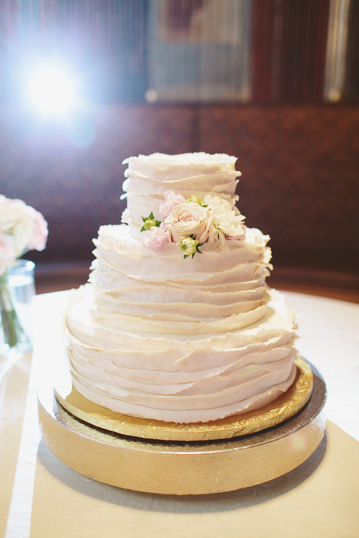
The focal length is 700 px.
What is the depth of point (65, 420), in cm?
99.9
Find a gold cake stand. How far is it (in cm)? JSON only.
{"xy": [182, 456], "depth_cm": 91.3}
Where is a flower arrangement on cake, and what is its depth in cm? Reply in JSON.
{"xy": [193, 224], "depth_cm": 95.6}
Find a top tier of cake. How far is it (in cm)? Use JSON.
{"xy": [175, 179], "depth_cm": 102.6}
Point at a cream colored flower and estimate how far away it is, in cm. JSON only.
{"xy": [223, 222], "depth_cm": 97.6}
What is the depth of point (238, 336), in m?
0.975
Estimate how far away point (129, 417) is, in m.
0.975
